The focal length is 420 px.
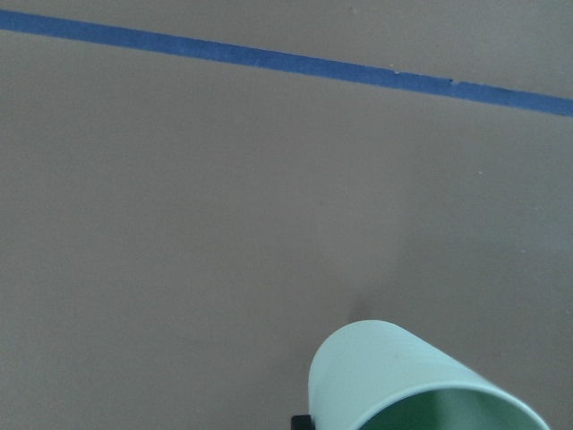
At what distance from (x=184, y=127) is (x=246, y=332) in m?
0.11

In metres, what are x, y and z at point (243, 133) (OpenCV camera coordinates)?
(-0.023, -0.043, 0.215)

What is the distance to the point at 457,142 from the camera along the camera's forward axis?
0.733 ft

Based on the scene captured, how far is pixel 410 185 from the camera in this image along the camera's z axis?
0.22 m

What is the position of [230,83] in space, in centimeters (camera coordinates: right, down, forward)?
(-2.9, -6.9, 21.5)

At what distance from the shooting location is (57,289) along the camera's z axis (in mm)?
209

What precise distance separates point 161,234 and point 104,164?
45mm

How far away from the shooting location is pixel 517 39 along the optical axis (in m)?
0.23

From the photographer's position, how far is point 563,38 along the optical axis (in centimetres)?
22.7

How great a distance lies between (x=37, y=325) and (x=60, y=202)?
6.3cm

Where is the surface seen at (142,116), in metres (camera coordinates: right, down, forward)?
(-0.073, -0.052, 0.212)

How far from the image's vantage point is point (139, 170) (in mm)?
212

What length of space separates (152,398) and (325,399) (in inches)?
4.04

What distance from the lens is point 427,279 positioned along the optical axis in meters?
0.22

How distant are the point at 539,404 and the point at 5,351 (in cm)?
28.2

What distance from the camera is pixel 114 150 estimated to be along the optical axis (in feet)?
0.69

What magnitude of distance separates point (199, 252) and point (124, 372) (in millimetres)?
72

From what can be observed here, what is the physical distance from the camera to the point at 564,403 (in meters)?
0.23
